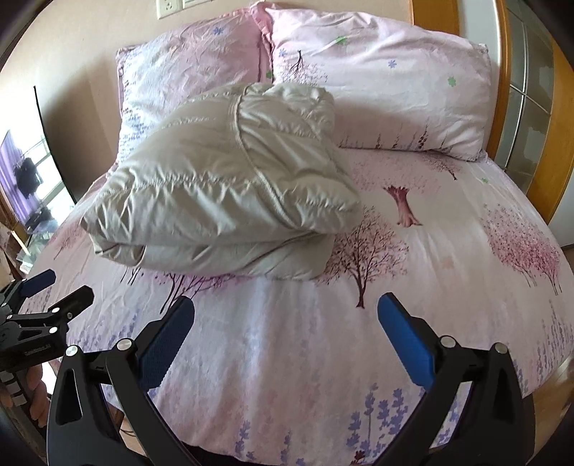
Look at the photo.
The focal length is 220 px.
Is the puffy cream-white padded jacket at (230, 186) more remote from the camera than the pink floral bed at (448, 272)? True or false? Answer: false
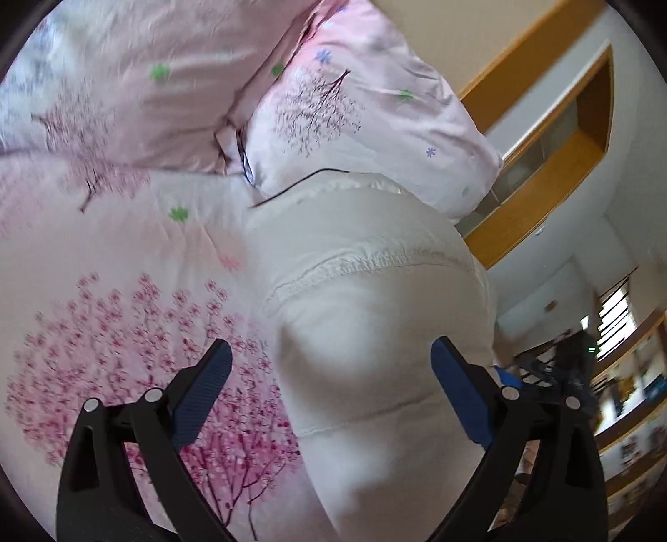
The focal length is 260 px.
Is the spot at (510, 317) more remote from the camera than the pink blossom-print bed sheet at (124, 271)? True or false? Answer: true
